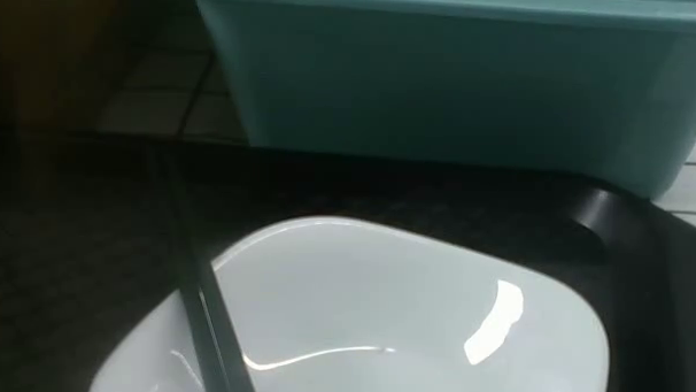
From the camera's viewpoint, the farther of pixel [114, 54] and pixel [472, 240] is pixel [114, 54].
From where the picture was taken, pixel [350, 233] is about 33.7 centimeters away.
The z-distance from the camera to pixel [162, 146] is 43.4 centimeters.
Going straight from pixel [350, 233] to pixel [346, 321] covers 2.8 centimeters.
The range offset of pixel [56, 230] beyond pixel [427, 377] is 7.3 centimeters.
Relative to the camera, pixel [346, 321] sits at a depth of 33.3 centimeters.
